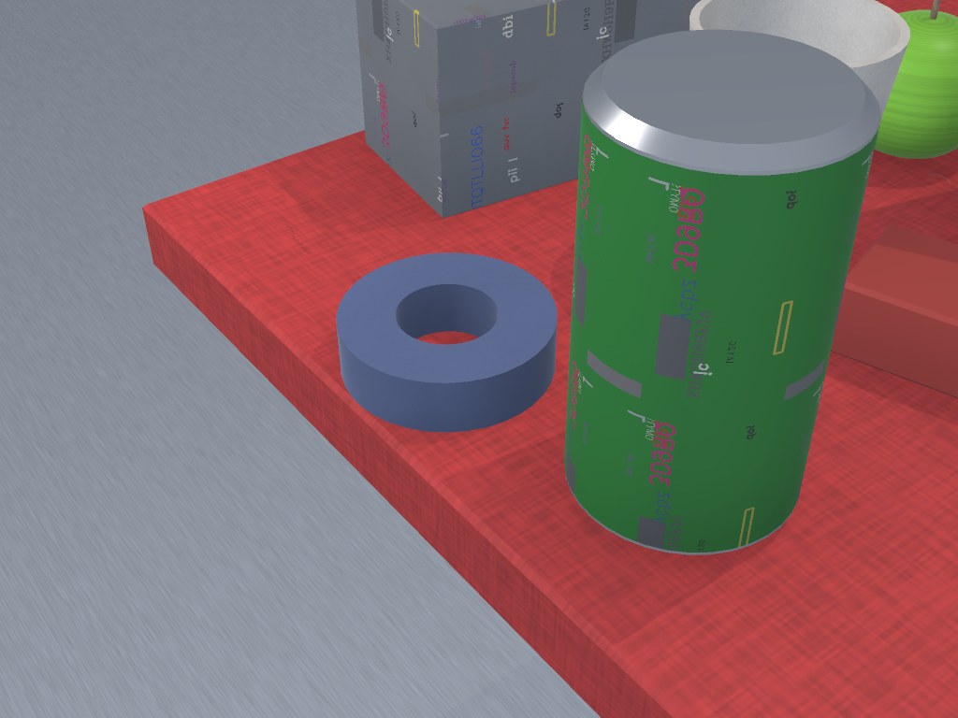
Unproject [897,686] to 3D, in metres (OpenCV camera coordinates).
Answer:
(0.100, 0.078, 0.291)

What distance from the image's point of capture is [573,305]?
0.307m

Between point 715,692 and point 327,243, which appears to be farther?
point 327,243

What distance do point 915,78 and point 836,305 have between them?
0.207 metres

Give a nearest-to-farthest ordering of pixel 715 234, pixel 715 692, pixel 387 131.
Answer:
pixel 715 234 < pixel 715 692 < pixel 387 131

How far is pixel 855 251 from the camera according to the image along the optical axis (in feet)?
1.442

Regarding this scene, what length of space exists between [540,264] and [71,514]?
120.8 cm

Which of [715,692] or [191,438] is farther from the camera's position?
[191,438]

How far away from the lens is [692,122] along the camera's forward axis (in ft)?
0.845

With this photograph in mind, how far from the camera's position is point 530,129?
0.456m

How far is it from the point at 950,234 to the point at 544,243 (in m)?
0.149

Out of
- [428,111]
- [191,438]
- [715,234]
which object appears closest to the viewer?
[715,234]

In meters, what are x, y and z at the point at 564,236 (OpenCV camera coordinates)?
(0.031, -0.045, 0.449)

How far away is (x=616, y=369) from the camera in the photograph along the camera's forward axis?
294 millimetres

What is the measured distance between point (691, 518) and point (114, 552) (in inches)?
49.37

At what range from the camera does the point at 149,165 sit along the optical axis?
7.168ft

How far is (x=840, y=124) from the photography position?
256 millimetres

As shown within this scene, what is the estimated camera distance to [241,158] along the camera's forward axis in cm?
220.4

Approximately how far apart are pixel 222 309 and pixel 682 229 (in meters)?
0.225

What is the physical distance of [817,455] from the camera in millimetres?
355

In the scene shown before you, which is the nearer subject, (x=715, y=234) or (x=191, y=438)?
(x=715, y=234)

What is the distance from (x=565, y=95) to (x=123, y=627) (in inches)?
42.46

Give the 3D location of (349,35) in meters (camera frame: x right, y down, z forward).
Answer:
(-0.279, -0.695, 2.626)
